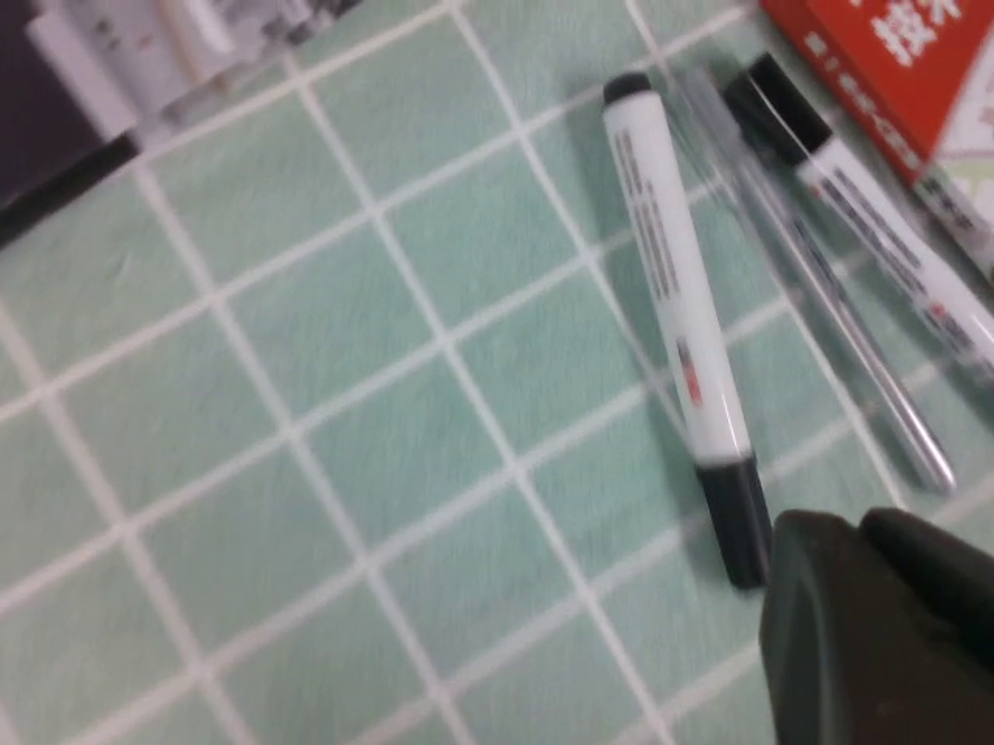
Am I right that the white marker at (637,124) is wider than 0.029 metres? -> No.
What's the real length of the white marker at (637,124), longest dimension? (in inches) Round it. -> Roughly 5 inches.
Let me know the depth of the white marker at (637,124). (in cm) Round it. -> Roughly 24 centimetres.
